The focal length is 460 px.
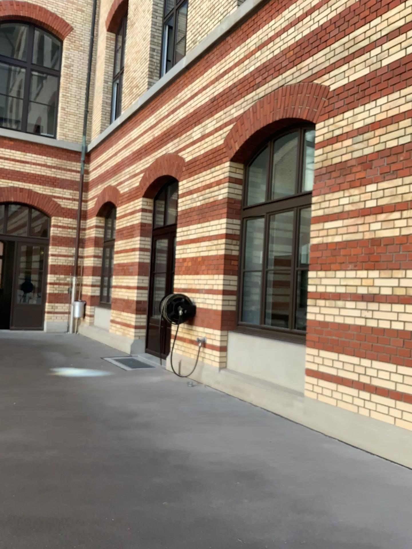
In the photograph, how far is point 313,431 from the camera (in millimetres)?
4484

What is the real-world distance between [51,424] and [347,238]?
3314 mm

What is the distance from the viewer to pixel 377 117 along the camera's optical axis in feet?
13.6

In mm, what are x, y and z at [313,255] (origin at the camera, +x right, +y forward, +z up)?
(1105, 4797, 184)

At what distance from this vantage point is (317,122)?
4871 mm

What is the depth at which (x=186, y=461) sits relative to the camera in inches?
143

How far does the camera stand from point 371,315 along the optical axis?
409 cm

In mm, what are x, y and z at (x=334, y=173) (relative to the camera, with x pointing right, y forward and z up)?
(1271, 4590, 986)

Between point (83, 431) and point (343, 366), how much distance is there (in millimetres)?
2474

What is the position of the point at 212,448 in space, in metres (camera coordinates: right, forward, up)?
(0.05, 3.93, -1.49)

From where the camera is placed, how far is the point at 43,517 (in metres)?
2.74

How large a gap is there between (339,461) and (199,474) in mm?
1150

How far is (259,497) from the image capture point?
3035 mm

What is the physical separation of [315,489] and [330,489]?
0.10 m

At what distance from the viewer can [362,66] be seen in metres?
4.37

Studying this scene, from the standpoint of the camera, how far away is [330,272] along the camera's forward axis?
4.57 m
